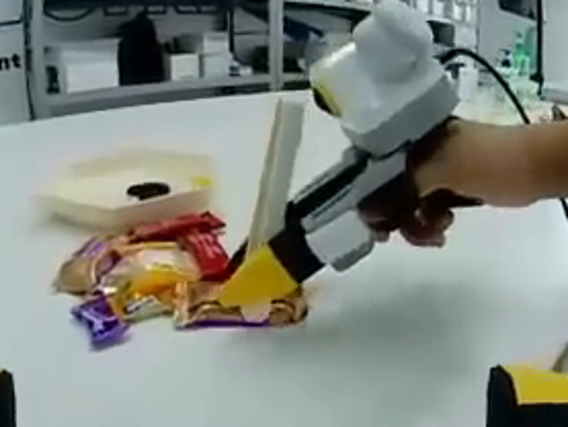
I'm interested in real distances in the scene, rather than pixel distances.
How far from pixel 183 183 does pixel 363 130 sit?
337 millimetres

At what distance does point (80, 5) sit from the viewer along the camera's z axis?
224.3 centimetres

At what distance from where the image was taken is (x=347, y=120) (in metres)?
0.24

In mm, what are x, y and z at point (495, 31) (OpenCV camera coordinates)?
(2647, -2172, 4557)

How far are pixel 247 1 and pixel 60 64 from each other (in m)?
1.45

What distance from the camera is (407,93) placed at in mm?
225

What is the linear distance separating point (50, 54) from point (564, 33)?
17.804ft

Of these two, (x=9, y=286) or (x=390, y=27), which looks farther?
(x=9, y=286)

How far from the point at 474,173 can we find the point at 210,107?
101.2 cm

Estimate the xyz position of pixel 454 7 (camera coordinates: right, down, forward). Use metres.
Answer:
(1.877, -2.176, 4.045)

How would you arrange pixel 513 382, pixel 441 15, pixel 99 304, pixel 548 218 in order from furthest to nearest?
pixel 441 15 > pixel 548 218 > pixel 99 304 > pixel 513 382

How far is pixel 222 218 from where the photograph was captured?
446 millimetres

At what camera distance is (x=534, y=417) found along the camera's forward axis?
80 mm

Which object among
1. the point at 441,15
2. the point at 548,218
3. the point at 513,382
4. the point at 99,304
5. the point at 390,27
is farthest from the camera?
the point at 441,15

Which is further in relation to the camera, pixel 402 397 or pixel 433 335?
pixel 433 335

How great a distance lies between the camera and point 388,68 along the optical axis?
223mm

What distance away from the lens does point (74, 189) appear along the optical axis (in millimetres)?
487

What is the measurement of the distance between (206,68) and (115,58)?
700 mm

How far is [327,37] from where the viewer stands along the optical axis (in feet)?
11.05

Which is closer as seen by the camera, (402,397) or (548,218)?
(402,397)

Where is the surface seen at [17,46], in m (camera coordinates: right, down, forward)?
(-1.685, -1.049, 2.229)

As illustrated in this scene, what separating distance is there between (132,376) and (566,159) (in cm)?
29.4

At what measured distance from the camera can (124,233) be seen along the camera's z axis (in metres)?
0.38
